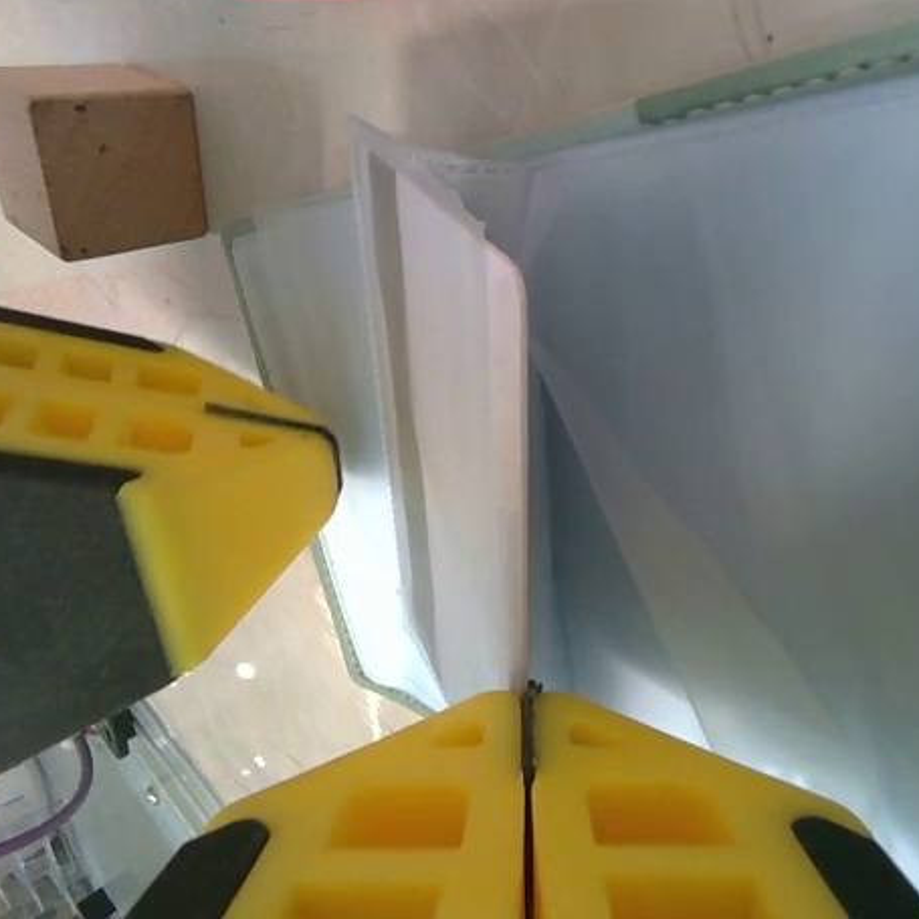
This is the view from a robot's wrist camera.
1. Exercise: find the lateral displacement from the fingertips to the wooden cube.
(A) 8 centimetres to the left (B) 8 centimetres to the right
(A)
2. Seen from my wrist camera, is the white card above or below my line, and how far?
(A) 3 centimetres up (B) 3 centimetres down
(A)
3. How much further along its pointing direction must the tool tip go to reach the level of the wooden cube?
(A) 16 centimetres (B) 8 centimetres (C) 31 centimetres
(B)
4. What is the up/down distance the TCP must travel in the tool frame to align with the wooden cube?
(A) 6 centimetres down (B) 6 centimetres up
(B)
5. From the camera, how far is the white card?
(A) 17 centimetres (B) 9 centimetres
(B)
